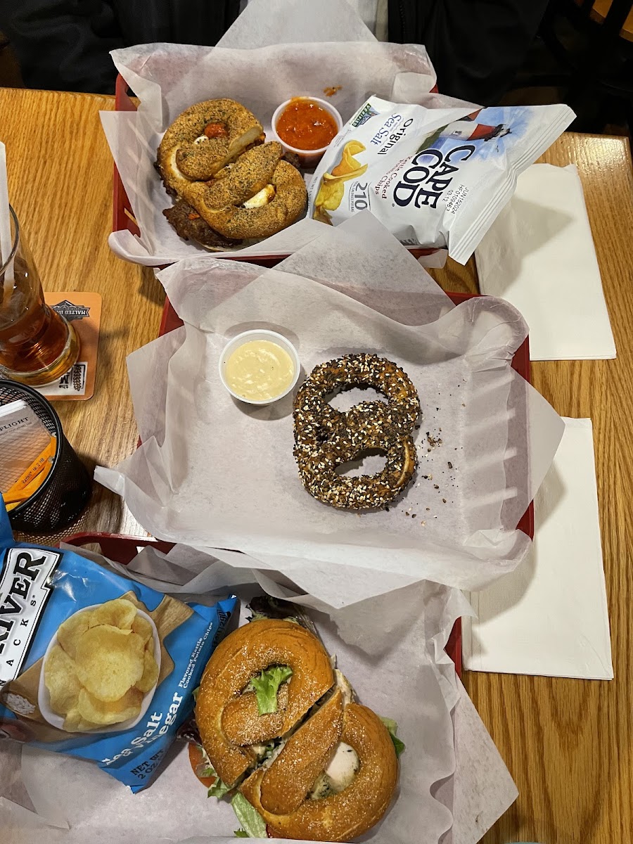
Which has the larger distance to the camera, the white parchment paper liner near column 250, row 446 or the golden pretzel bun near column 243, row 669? the white parchment paper liner
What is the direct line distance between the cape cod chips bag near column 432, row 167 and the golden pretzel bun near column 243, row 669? ~42.1cm
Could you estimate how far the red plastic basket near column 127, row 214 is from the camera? ~75.9cm
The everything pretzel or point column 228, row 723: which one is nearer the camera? point column 228, row 723
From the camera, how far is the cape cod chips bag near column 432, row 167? ~72.0cm
